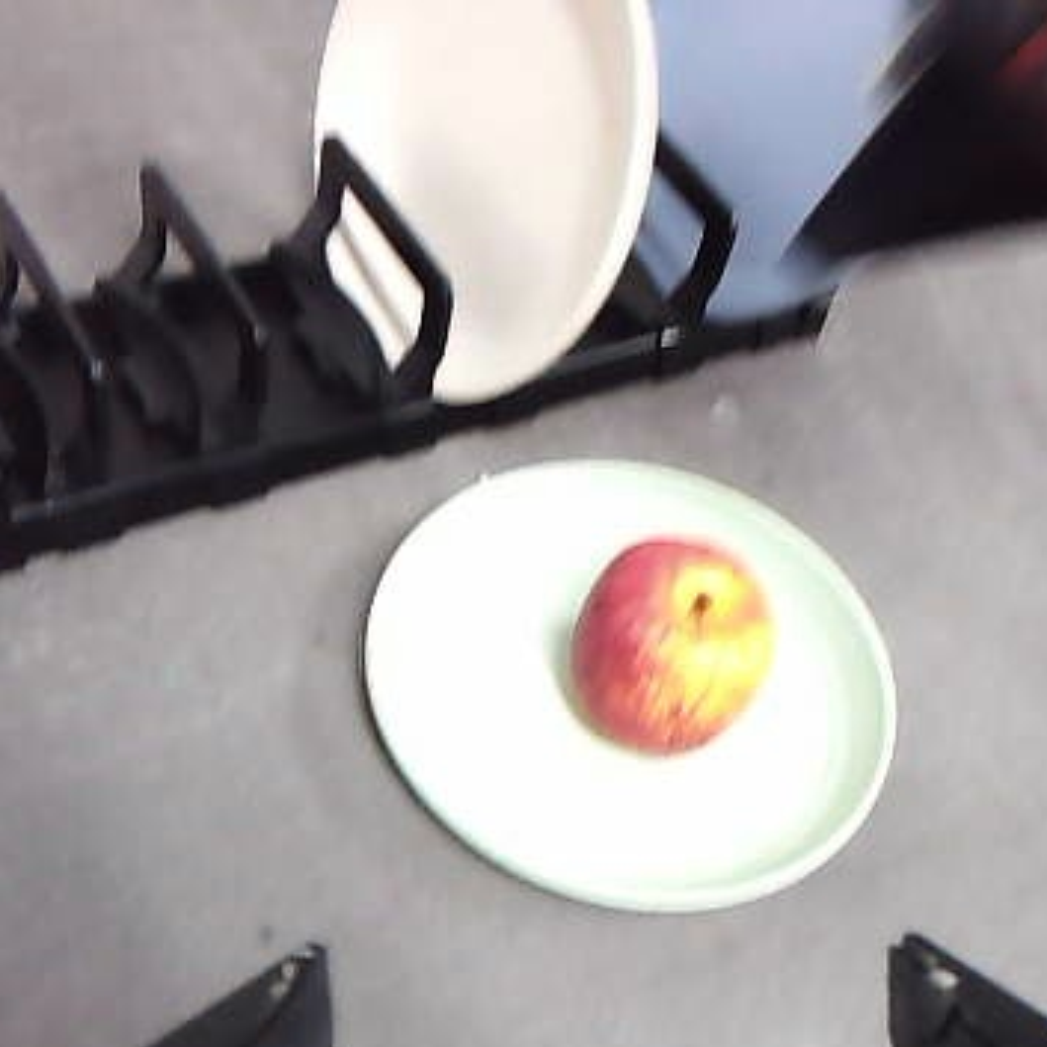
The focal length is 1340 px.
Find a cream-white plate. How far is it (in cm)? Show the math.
Pixel: (713, 828)
Edge pixels: (369, 685), (891, 685)
Size in the image = 891 - 369 = 522 px
Real size: about 20.2 cm
Distance from the camera = focal length * real size / size in the image = 1340 * 20.2 / 522 = 51.9 cm
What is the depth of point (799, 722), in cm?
52.1
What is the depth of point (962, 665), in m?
0.56
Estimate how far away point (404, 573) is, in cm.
50.4
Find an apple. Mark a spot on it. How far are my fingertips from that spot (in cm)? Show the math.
Where the fingertips would meet: pixel (612, 985), depth: about 13.3 cm
Apple: pixel (671, 639), depth: about 46.0 cm
Forward = object depth - fingertip depth = 46.0 - 13.3 = 32.7 cm
Right of the fingertips: about 2.0 cm
Down from the fingertips: about -5.2 cm
Distance = sqrt(forward^2 + right^2 + down^2) = sqrt(32.7^2 + 2.0^2 + (-5.2)^2) = 33.2 cm
